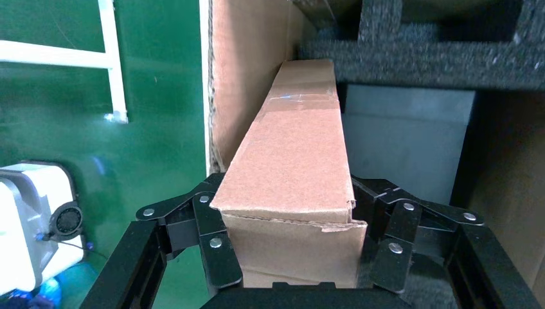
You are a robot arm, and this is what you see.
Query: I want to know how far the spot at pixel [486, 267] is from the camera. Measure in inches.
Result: Roughly 3.4 in.
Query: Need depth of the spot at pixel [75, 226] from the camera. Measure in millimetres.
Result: Roughly 1618 mm.
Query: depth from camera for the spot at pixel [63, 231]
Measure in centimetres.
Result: Roughly 155.4 cm.
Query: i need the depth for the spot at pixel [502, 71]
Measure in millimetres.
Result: Roughly 265 mm.
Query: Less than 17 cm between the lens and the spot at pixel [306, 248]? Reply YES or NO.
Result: YES.
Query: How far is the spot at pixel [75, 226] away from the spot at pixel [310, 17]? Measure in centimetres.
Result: Roughly 181.8 cm.
